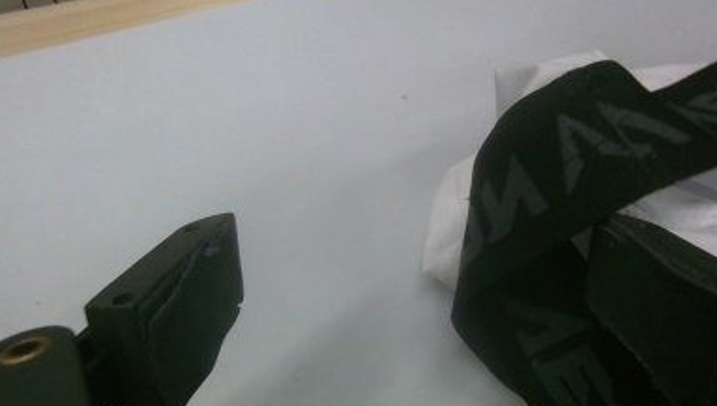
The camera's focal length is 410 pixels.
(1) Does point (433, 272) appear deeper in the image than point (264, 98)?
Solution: No.
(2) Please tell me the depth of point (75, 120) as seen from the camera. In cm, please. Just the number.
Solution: 20.0
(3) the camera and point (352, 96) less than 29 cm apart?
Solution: Yes.
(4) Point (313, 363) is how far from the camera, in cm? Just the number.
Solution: 13.3
